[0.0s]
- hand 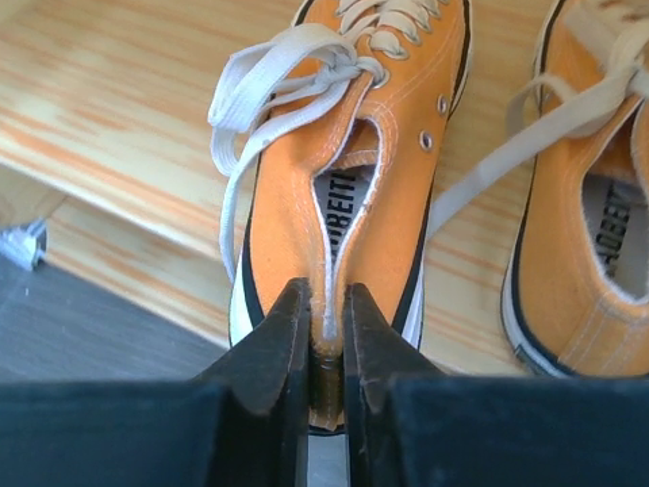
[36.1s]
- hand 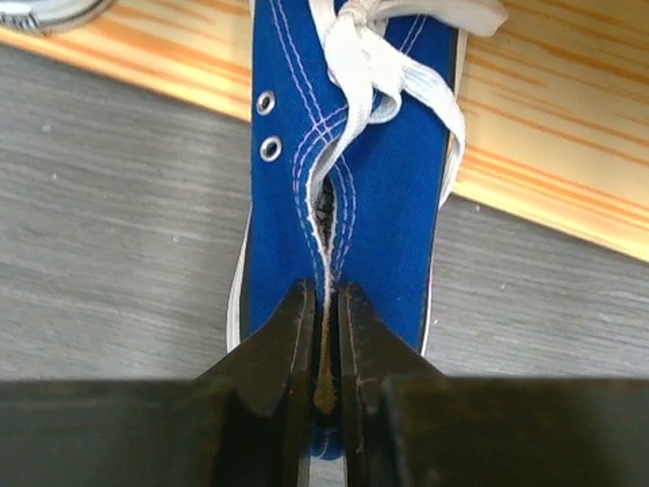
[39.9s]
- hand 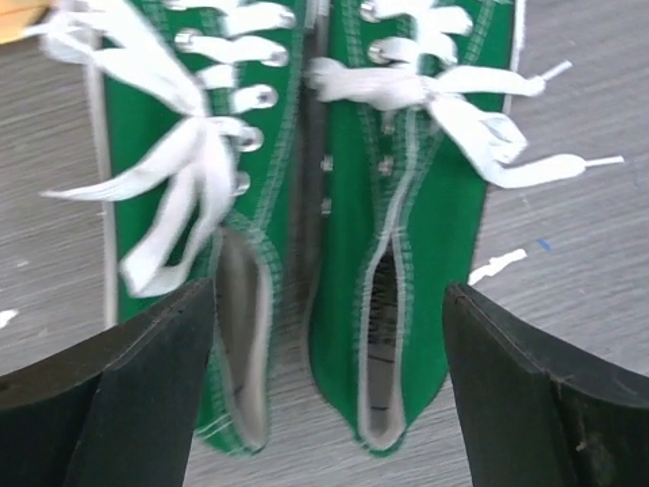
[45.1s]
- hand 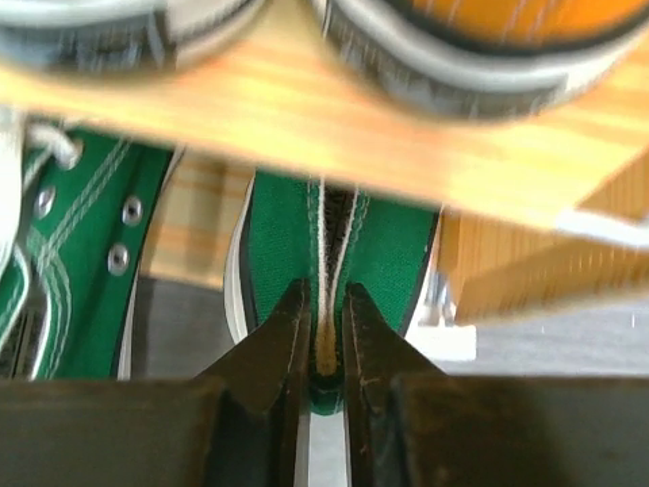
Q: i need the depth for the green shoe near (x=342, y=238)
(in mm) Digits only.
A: 132
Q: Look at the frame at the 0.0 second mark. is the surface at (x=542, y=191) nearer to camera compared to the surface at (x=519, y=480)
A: no
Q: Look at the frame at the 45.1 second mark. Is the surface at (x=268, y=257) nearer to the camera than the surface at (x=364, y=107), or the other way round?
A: surface at (x=364, y=107)
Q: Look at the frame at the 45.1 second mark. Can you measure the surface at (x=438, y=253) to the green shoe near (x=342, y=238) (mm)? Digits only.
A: 109
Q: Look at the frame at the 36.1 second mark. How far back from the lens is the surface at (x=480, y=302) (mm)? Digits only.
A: 220
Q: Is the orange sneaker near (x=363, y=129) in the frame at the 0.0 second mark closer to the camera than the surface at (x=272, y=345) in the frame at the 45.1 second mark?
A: no
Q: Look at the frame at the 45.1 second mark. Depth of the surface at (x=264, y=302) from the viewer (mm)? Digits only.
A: 153
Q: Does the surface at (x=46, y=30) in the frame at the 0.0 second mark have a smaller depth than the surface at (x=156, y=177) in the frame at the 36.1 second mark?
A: no
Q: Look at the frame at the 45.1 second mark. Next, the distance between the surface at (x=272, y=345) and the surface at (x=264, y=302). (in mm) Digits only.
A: 57
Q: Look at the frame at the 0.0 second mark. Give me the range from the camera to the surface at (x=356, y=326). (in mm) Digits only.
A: 106
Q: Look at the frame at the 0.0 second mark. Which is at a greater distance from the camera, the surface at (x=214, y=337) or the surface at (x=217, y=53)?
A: surface at (x=214, y=337)
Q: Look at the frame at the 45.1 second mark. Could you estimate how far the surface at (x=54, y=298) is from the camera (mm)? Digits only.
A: 161
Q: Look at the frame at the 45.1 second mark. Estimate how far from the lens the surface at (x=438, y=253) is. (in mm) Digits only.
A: 231
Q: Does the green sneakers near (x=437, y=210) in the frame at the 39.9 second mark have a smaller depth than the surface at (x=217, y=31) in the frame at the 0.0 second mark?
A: yes
